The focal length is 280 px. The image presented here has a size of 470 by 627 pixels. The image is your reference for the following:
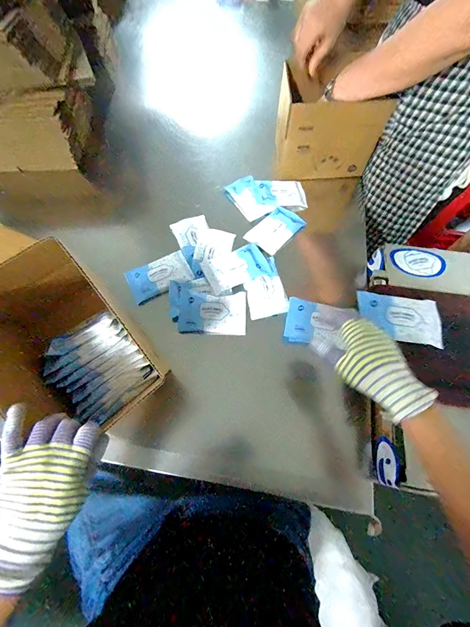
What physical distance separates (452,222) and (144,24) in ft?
7.245

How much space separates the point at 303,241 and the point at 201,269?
1.528 ft

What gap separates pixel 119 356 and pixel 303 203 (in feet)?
1.940

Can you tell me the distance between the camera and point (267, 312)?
590 millimetres

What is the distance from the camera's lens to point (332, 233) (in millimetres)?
910

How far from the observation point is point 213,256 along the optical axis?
62.9 centimetres

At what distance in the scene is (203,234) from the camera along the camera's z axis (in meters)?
0.665

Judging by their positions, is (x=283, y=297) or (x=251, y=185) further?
(x=251, y=185)

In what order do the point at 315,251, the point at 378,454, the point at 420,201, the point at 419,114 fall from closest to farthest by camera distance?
the point at 378,454
the point at 419,114
the point at 420,201
the point at 315,251

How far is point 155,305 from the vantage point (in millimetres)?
612

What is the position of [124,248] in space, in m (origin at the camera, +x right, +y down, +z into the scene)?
(-0.295, -0.173, 0.749)

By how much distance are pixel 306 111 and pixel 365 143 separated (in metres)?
0.204

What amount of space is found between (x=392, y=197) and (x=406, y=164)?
0.079m

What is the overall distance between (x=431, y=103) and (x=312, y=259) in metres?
0.483

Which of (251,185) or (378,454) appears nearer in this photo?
(378,454)

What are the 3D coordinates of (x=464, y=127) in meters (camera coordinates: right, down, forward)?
(0.446, -0.360, 0.546)

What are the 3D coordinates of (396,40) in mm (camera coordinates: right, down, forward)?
(276, -465, 480)

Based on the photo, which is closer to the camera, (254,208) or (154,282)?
(154,282)

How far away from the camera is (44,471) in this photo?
11.28 inches

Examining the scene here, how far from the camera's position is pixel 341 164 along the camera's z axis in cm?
76.3

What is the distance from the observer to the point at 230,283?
1.964 feet

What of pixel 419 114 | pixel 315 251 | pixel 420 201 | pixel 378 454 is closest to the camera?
pixel 378 454

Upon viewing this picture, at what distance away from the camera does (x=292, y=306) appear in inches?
22.81
